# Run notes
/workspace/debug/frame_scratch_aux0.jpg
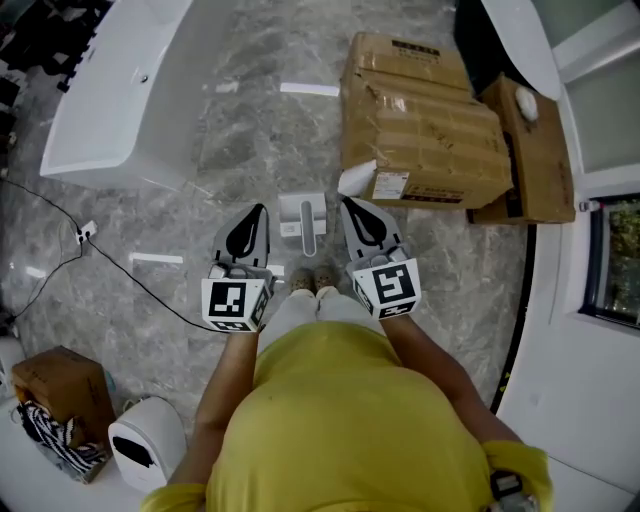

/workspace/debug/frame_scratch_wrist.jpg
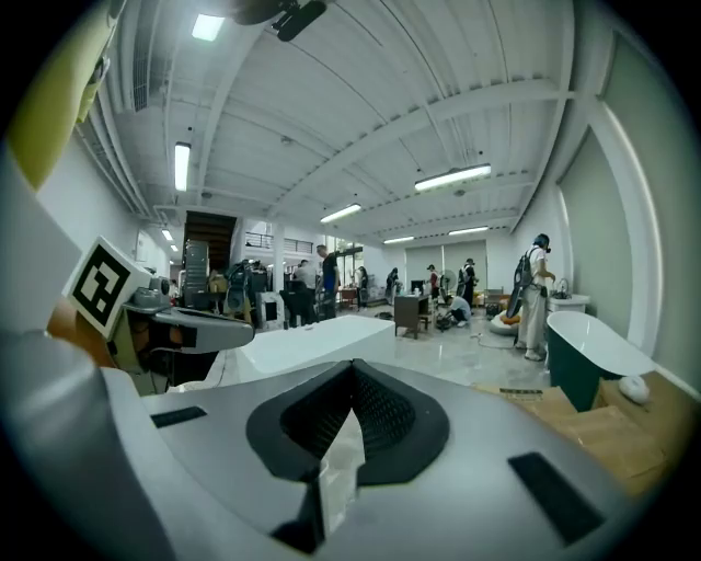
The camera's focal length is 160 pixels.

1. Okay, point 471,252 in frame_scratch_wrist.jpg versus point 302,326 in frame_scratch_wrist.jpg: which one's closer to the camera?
Point 302,326 in frame_scratch_wrist.jpg
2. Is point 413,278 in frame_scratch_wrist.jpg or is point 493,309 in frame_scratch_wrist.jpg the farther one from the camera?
Point 413,278 in frame_scratch_wrist.jpg
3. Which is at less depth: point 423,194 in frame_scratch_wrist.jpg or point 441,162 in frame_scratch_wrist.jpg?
Point 441,162 in frame_scratch_wrist.jpg
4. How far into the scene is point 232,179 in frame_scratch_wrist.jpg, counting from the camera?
Around 2.37 meters
